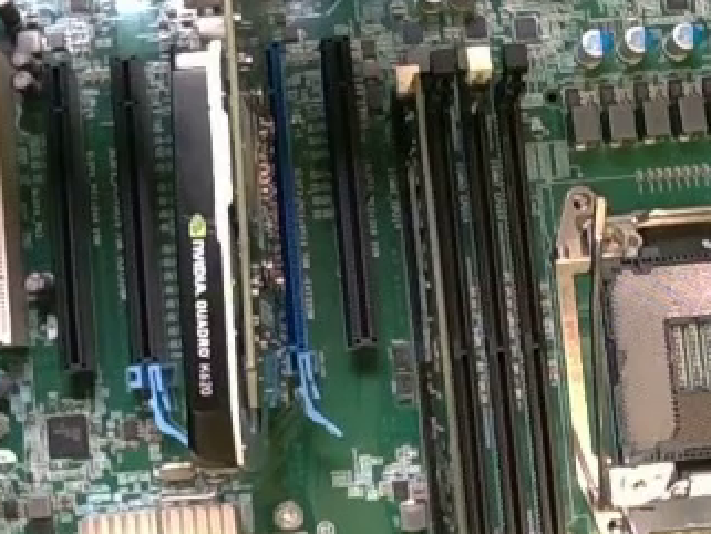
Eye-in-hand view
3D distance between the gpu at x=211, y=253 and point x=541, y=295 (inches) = 4.5
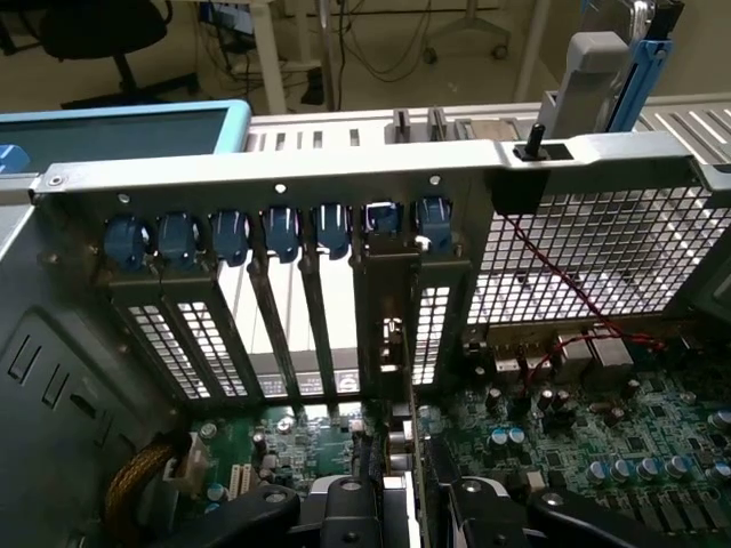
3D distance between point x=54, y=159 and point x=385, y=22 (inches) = 120.6
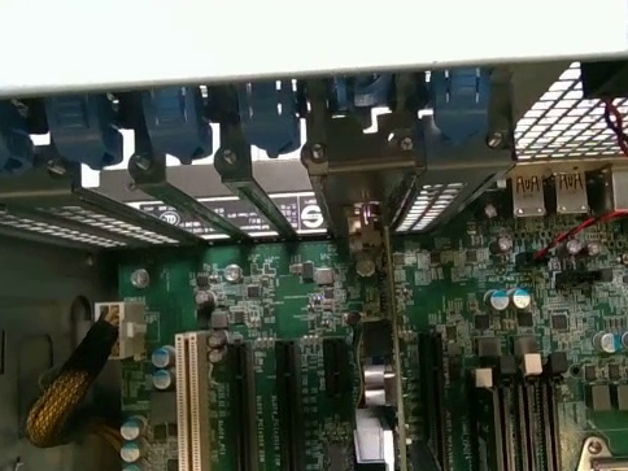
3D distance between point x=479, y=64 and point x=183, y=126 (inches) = 2.4
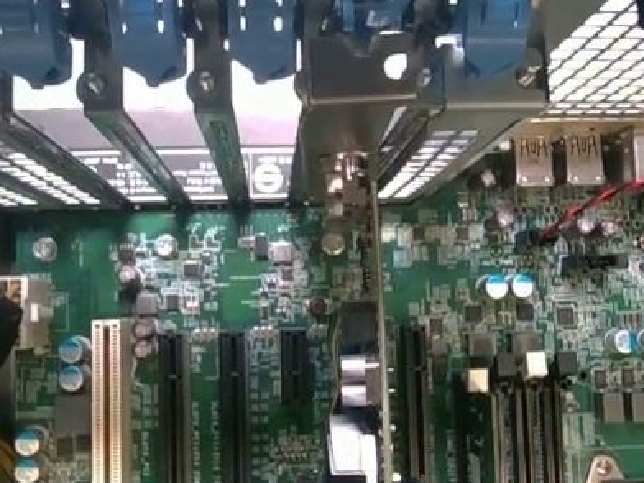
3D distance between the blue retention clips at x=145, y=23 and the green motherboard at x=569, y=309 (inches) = 7.2
